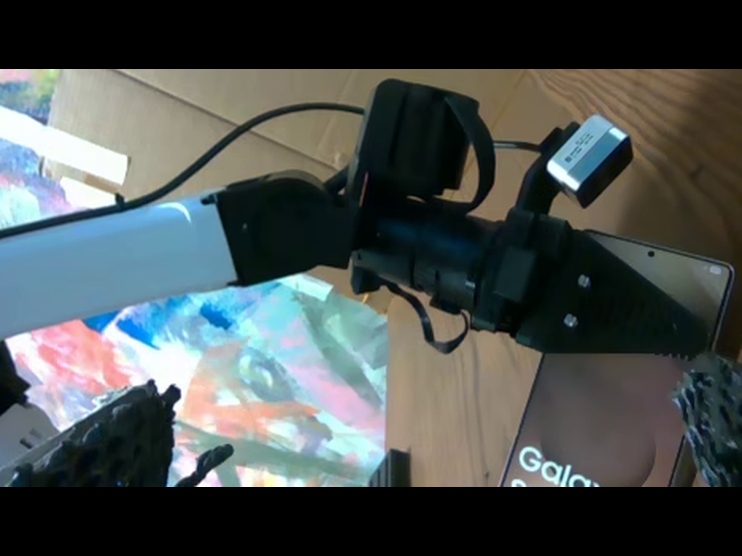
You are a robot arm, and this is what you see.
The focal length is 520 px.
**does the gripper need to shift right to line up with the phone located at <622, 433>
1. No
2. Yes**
2. Yes

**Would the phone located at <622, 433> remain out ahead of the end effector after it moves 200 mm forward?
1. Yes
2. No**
2. No

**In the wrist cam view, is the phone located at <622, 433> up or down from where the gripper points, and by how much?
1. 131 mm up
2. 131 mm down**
2. 131 mm down

